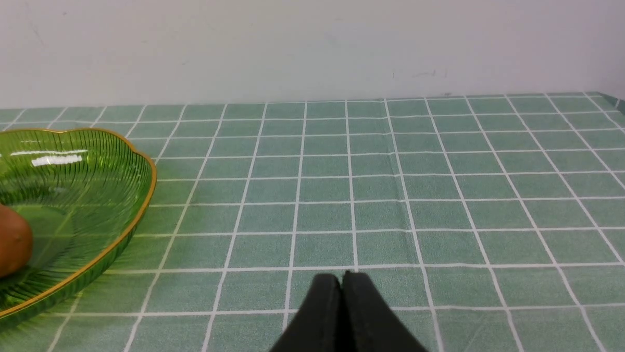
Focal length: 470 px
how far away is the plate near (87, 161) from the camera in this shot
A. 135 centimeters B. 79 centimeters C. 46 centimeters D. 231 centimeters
C
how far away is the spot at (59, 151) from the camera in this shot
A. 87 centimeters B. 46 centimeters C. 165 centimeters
B
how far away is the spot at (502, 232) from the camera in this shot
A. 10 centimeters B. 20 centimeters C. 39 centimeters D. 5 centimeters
C
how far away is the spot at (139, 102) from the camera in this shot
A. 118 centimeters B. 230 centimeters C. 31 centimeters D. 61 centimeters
D
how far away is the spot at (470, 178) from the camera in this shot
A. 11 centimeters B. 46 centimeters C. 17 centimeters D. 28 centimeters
B
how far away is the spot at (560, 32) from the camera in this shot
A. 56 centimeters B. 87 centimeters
A
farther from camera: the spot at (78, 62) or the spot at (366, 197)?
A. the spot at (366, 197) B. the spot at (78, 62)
B
